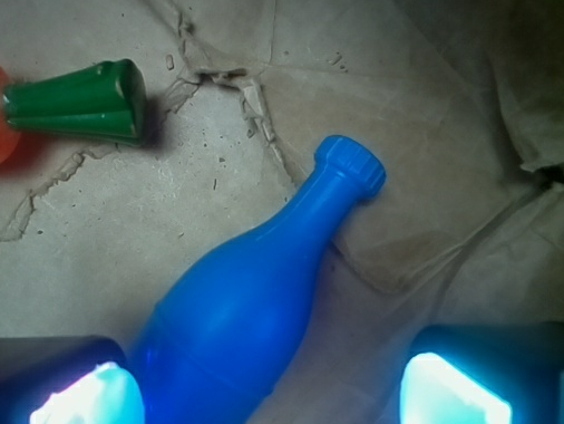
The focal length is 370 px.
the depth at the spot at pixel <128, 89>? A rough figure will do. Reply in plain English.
From the lens, the spot at pixel <128, 89> is about 8 centimeters away.
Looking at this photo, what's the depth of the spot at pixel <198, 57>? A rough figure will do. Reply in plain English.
From the viewpoint of this photo, the spot at pixel <198, 57> is 10 centimeters away.
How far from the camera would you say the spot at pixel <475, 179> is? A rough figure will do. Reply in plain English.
The spot at pixel <475, 179> lies at roughly 11 centimeters from the camera.
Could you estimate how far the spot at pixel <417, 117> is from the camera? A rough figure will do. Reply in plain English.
The depth of the spot at pixel <417, 117> is 11 centimeters.
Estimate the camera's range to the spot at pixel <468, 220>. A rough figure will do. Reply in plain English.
The spot at pixel <468, 220> lies at roughly 11 centimeters from the camera.
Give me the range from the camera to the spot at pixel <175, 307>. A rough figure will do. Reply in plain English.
The spot at pixel <175, 307> sits 8 centimeters from the camera.
